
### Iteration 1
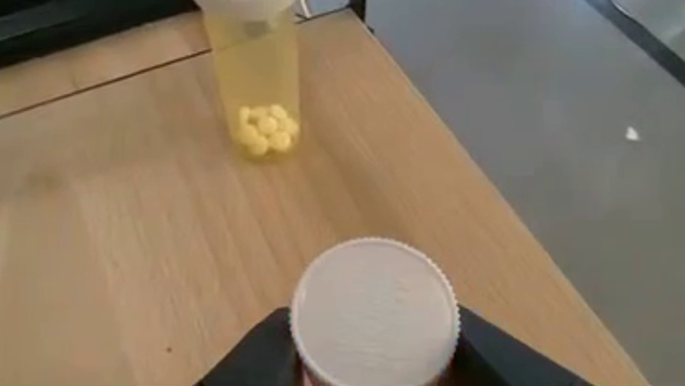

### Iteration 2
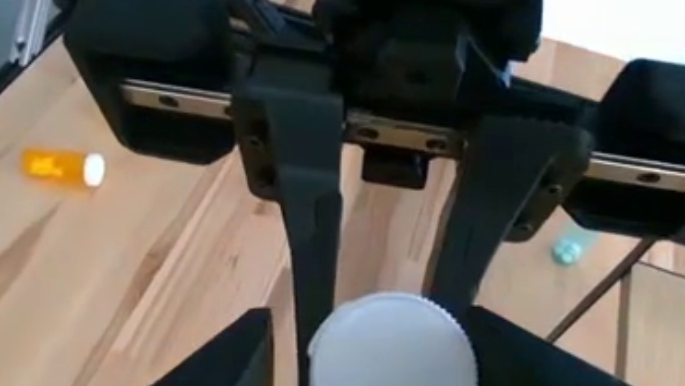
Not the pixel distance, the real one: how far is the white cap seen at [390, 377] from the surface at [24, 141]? Roughly 52.0 centimetres.
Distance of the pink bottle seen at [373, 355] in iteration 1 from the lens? 8.9 centimetres, roughly.
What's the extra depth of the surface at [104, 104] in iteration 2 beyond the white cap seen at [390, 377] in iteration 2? Estimated 8.3 centimetres.
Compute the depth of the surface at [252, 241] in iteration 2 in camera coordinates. Somewhere near 48.6 centimetres.
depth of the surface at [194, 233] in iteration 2 It's about 48.2 centimetres away.
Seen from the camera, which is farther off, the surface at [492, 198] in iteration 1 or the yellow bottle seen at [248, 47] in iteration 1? Farther: the surface at [492, 198] in iteration 1
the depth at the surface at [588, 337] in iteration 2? It's roughly 46.8 centimetres from the lens.
